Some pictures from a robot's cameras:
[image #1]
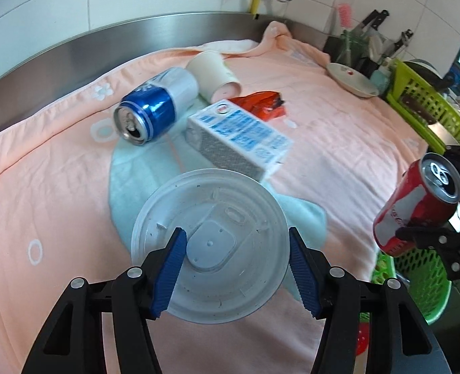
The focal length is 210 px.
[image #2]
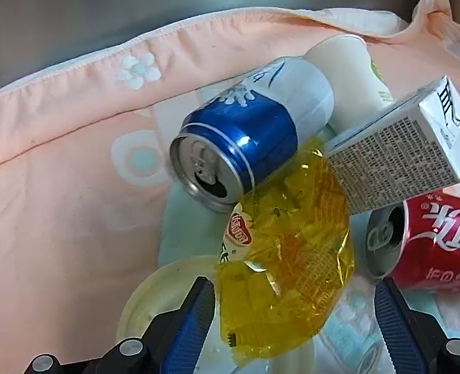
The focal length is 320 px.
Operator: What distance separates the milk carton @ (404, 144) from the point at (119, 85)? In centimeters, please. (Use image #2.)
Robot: Roughly 21.8 centimeters.
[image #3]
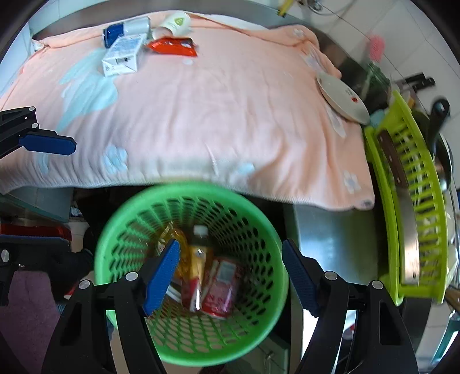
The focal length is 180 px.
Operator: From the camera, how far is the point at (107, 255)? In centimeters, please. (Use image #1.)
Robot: Maybe 15.7 centimeters.
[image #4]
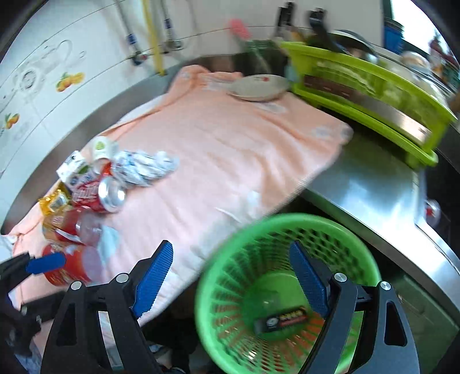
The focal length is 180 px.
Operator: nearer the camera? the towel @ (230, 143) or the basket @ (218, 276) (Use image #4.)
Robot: It's the basket.
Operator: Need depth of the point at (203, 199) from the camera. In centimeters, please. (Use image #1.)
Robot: Around 14.1 centimeters.
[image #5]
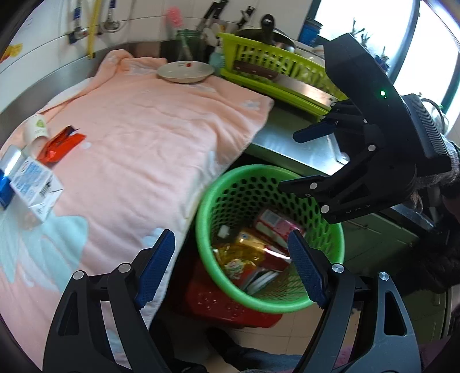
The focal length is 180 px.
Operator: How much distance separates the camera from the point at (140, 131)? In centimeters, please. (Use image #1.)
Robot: I'd estimate 20.9 centimeters.
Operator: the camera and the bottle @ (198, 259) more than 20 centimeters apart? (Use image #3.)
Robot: Yes.
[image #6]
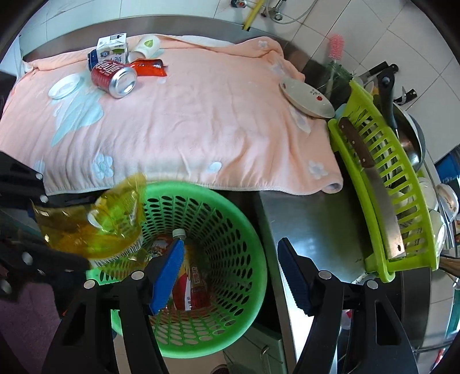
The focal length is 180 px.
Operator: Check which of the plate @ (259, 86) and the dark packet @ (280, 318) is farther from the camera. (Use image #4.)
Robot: I'd go with the plate.
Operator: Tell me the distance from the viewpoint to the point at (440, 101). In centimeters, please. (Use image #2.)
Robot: Depth: 12.8 centimeters.
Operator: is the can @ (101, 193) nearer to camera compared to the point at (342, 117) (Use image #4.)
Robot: Yes.
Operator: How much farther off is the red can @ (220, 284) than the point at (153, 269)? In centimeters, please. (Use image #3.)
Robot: That's about 19.6 centimeters.
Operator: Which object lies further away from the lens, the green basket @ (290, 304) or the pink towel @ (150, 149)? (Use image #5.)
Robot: The pink towel, it's more distant.
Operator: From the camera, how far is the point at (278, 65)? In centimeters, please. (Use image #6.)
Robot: That's 49.7 centimeters.
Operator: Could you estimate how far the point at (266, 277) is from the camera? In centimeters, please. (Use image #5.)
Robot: Looks like 35.8 centimeters.
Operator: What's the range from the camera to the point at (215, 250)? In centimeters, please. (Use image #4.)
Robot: The camera is 25.5 centimeters from the point at (215, 250).
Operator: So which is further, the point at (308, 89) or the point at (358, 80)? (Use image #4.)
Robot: The point at (308, 89) is more distant.
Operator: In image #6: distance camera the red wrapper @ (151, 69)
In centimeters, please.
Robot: 28.9 centimeters.
